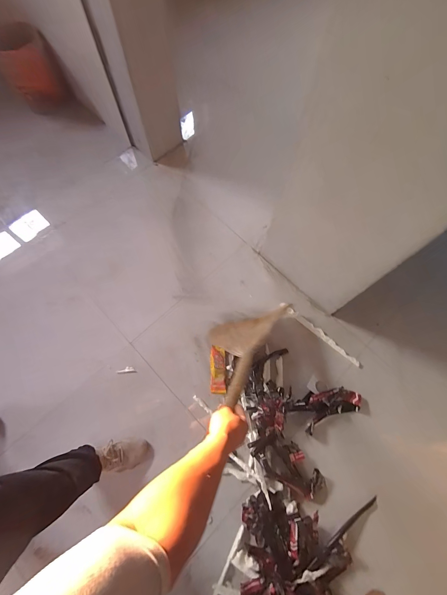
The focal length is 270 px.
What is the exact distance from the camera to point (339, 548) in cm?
98.6

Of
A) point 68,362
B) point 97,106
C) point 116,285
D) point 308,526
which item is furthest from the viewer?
point 97,106

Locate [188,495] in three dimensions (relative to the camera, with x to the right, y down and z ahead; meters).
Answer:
(-0.051, 0.286, 0.390)

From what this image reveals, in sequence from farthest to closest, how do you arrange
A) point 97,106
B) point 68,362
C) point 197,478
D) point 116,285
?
point 97,106 → point 116,285 → point 68,362 → point 197,478

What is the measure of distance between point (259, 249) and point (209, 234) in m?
0.309

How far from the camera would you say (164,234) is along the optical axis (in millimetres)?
1600

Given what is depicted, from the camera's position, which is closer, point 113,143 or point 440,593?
point 440,593

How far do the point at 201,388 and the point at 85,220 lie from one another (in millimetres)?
1159

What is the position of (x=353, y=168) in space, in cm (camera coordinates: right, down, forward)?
(71.6, -71.3, 148.7)

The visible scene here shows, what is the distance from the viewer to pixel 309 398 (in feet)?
3.777

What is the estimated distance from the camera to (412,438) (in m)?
1.661

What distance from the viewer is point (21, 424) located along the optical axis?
1.173m

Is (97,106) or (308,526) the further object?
(97,106)

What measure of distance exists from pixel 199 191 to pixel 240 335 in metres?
0.926

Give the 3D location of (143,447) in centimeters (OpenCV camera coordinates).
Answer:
(-32.7, 61.2, 110.4)

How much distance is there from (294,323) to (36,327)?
1299mm

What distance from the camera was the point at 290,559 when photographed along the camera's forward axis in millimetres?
964

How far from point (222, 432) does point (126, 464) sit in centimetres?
74.4

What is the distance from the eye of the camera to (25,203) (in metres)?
1.580

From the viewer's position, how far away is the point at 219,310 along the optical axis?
53.93 inches

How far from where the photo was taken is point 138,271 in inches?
58.81

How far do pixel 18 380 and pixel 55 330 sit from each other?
10.56 inches

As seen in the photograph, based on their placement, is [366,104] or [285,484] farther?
[366,104]
